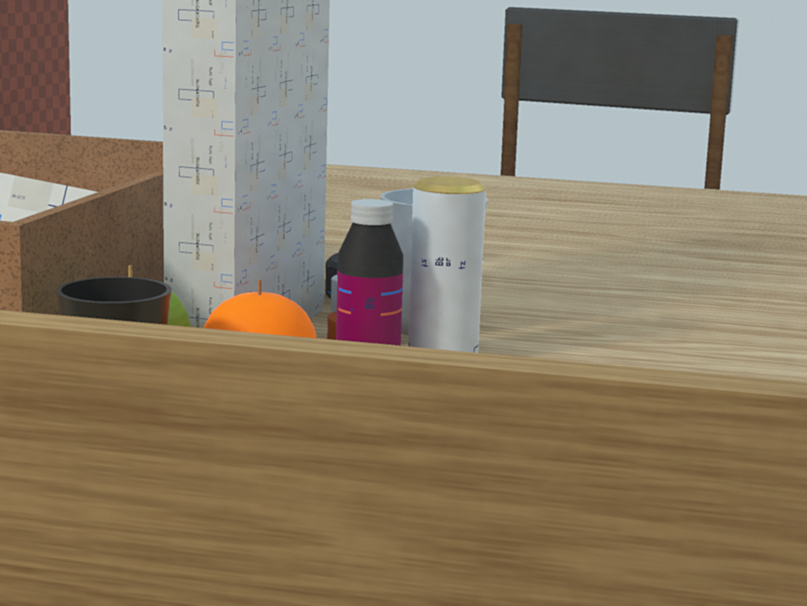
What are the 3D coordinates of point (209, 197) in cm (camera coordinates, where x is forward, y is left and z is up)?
(104.4, 13.7, 7.4)

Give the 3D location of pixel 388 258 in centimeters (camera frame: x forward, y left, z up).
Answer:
(104.5, 1.0, 3.1)

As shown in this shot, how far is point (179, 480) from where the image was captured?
0.579 metres

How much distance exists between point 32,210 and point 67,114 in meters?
5.306

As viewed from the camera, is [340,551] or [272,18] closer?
[340,551]

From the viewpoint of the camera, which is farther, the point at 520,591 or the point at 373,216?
the point at 373,216

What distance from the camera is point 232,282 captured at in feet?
3.457

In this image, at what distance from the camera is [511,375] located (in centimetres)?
54.1

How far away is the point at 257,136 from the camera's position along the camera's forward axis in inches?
42.01

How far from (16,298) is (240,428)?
43.3cm

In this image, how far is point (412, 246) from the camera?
1088mm

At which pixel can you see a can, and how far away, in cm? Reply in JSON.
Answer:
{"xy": [446, 263], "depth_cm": 107.1}

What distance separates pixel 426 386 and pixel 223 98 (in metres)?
0.523

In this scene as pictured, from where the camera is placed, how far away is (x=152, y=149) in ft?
4.368

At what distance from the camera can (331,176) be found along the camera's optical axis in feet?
6.345

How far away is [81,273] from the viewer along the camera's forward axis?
1036mm

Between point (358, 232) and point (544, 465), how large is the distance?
1.702 feet

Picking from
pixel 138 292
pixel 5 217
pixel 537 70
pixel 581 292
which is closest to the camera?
pixel 138 292
